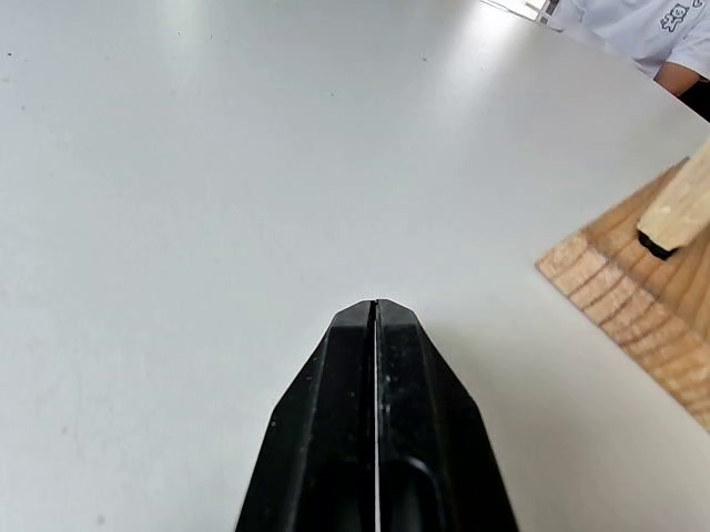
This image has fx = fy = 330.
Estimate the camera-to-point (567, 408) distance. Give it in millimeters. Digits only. 112
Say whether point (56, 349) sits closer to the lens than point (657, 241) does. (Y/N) Y.
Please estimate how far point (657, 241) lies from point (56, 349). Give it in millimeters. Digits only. 217
